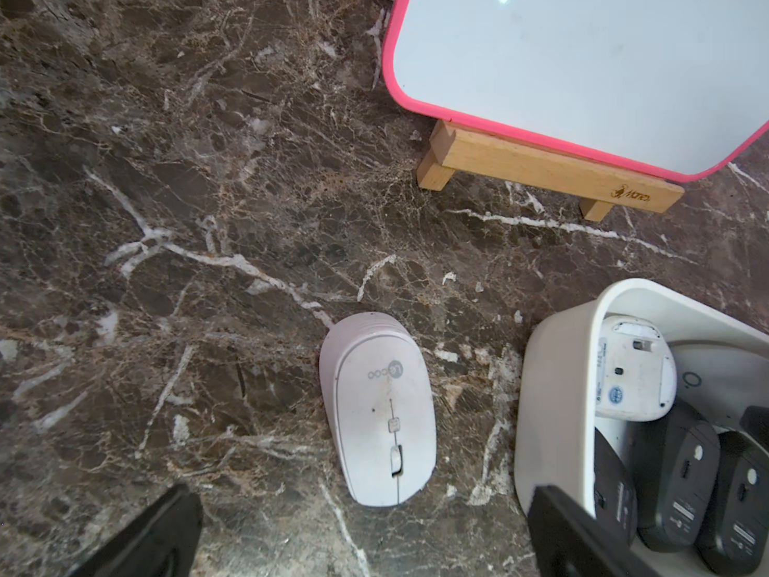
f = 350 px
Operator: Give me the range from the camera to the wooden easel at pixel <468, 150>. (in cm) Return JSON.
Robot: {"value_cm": 19.6}
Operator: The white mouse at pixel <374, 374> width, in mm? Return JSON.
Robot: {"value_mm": 58}
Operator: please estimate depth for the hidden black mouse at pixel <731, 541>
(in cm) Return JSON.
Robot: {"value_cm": 23.1}
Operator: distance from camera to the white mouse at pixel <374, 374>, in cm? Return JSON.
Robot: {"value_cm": 18.0}
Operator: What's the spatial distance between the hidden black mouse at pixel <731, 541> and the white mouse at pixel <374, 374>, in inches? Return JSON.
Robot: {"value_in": 10.6}
